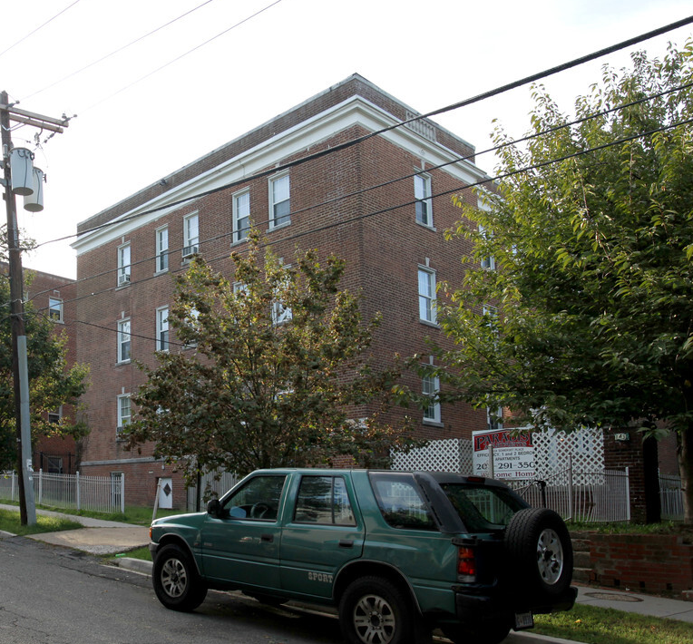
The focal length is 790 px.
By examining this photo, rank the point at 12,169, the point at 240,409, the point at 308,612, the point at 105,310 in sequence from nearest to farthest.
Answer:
the point at 308,612 → the point at 240,409 → the point at 12,169 → the point at 105,310

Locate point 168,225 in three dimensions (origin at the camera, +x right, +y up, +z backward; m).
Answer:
(-6.12, 3.32, -27.07)

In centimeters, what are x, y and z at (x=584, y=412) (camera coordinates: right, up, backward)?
(321, -122, -1079)

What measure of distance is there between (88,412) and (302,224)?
13.1 metres

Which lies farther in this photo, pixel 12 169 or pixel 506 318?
pixel 12 169

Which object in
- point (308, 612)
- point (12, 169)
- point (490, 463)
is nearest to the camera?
point (308, 612)

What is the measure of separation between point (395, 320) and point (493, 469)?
287 inches

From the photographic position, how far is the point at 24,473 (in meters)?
17.1

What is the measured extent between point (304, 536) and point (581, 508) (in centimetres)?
912

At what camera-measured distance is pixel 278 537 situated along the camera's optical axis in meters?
7.92

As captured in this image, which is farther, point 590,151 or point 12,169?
point 12,169

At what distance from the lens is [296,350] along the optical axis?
1159 centimetres

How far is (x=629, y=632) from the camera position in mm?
8024

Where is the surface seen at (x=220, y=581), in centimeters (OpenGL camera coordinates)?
(-135, -279, -845)

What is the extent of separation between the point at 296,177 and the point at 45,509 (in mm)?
11777

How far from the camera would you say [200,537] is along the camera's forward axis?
28.5 ft

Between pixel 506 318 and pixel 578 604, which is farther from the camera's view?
pixel 506 318

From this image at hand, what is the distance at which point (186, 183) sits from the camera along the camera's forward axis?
84.7 feet

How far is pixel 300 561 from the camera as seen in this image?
7.66 m

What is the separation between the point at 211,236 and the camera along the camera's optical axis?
81.8 ft

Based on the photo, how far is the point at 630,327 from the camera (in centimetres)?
1031

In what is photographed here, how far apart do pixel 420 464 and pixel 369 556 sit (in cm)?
1259

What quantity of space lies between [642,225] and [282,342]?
208 inches
